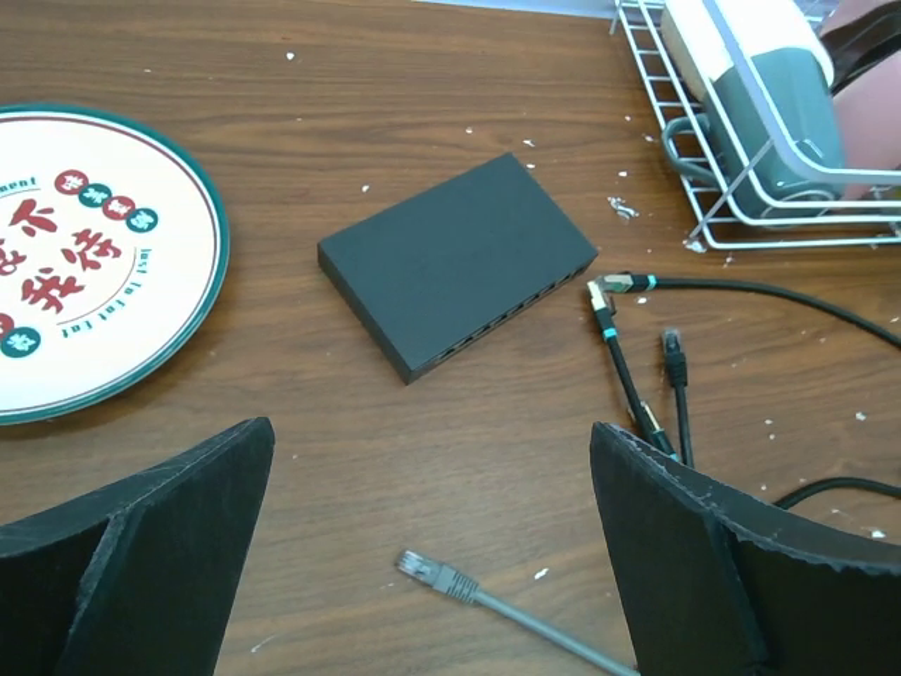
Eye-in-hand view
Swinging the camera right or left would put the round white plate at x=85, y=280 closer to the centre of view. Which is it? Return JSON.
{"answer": "left"}

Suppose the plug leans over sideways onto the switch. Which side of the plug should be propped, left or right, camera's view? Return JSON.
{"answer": "left"}

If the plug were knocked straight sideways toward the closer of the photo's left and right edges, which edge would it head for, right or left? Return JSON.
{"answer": "right"}

